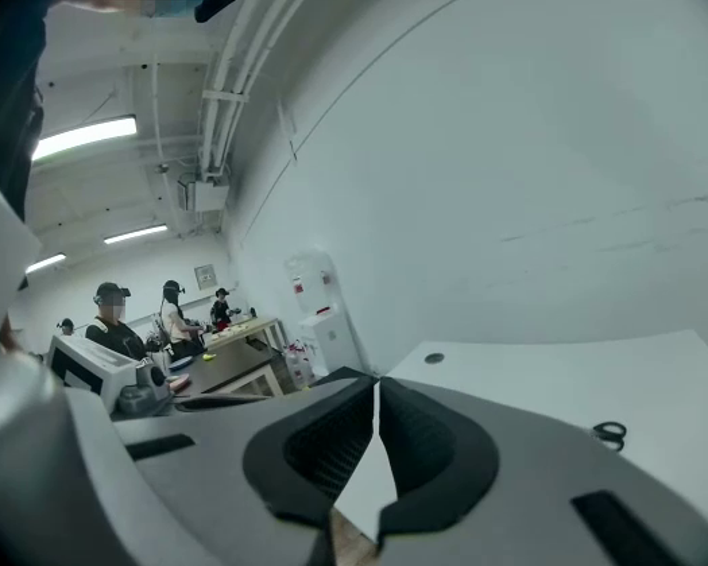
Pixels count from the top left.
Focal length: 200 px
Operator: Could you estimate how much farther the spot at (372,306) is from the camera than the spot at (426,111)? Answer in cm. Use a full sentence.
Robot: Behind the spot at (426,111), at a greater camera distance, sits the spot at (372,306), by 62.4 cm.
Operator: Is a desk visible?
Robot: Yep.
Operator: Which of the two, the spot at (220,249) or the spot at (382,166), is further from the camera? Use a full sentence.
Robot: Between the spot at (382,166) and the spot at (220,249), the one that lies farther from the camera is the spot at (220,249).
